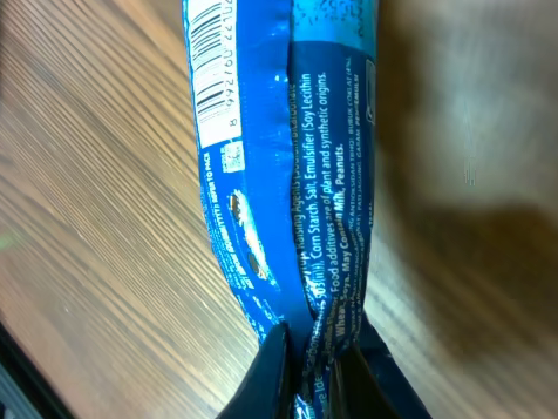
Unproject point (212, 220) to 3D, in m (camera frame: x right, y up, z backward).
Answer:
(-0.015, -0.002, -0.090)

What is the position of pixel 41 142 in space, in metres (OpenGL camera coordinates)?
(-0.154, 0.044, -0.259)

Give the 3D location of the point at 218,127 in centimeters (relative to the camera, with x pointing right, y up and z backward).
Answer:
(-1.3, 1.8, -8.4)

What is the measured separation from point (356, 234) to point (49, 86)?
0.23 m

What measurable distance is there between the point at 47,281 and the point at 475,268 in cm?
31.5

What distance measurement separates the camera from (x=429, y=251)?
0.13 metres

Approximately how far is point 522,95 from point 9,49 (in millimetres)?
284

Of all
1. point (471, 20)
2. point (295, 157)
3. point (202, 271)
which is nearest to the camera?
point (295, 157)

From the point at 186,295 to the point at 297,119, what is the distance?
0.546ft

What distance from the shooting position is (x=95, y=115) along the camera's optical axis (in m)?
0.22

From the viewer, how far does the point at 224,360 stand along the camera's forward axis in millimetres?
217

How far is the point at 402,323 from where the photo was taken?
0.15 meters

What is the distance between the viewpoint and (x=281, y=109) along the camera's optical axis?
0.08 meters

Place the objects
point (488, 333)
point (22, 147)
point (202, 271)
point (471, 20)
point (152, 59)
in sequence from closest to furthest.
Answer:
point (471, 20)
point (488, 333)
point (152, 59)
point (202, 271)
point (22, 147)

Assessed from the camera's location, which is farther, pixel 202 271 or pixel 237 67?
pixel 202 271

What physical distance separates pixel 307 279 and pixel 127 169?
16.9 centimetres

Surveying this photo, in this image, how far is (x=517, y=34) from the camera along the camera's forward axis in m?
0.10

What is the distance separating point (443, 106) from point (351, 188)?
6.0cm

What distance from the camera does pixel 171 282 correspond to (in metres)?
0.22

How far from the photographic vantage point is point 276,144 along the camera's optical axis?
77 mm

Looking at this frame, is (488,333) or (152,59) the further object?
(152,59)

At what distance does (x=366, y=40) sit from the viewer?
0.08m

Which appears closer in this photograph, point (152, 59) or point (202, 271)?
point (152, 59)
